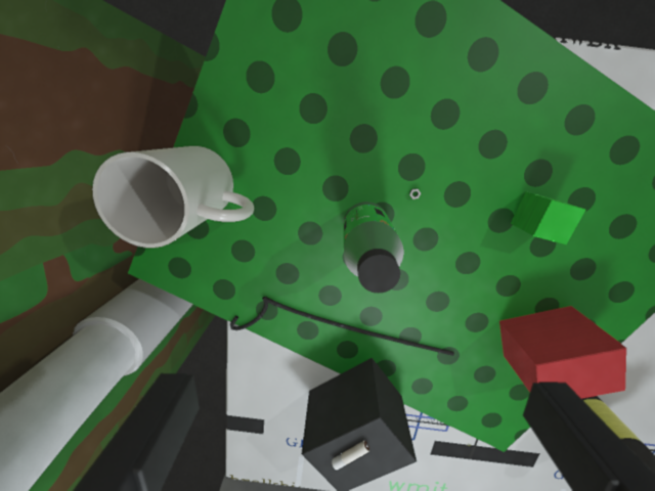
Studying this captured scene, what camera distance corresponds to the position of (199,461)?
141.2cm

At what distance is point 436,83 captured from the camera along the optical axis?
297 millimetres

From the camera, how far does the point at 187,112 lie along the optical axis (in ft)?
1.032

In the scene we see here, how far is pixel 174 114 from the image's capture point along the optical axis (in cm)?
56.0

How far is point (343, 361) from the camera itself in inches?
16.18

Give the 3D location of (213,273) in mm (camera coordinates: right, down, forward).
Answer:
(-136, 34, 375)

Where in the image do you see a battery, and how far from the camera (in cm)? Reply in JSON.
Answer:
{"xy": [350, 454], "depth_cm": 32.8}

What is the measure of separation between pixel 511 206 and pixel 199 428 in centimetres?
149.6

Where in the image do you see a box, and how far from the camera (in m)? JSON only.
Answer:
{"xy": [354, 421], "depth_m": 0.336}

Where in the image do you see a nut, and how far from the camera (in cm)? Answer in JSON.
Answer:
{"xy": [417, 195], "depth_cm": 33.1}

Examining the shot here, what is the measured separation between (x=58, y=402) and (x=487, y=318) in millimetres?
452

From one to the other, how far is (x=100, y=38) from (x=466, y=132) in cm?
43.3

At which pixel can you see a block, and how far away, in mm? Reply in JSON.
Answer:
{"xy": [547, 218], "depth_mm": 292}

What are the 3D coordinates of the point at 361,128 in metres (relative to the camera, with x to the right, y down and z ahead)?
(0.034, -0.117, 0.313)

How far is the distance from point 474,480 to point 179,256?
53.4 centimetres

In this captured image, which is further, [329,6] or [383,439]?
[383,439]

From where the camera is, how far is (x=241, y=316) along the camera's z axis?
39.4 cm

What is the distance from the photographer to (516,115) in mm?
304

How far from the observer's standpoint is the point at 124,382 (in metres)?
0.509

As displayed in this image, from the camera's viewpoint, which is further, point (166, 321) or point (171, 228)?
point (166, 321)

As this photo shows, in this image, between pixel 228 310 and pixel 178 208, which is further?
pixel 228 310

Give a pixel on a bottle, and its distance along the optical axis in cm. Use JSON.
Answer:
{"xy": [372, 247], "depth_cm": 23.5}

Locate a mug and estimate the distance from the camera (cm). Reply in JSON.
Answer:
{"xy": [158, 198], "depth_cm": 31.5}
